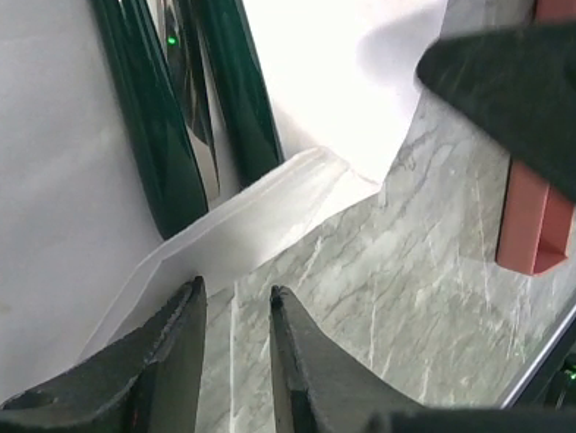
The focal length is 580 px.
> In terms of distance to the camera, which is greater: pixel [198, 417] or pixel [37, 244]? Answer in a sentence.
Comparing pixel [37, 244] and pixel [198, 417], the more distant object is pixel [198, 417].
> In terms of distance to the camera, which is greater: pixel [512, 345] or pixel [21, 284]? Answer in a sentence.
Comparing pixel [21, 284] and pixel [512, 345], the more distant object is pixel [512, 345].
> In terms of distance to the camera, which is greater: pixel [333, 253] or pixel [466, 91]? Answer in a sentence.
Comparing pixel [466, 91] and pixel [333, 253], the more distant object is pixel [333, 253].
> I'd like the distance from the camera to pixel [566, 395]. Answer in a sentence.
The range from the camera to pixel [566, 395] is 0.398 meters.
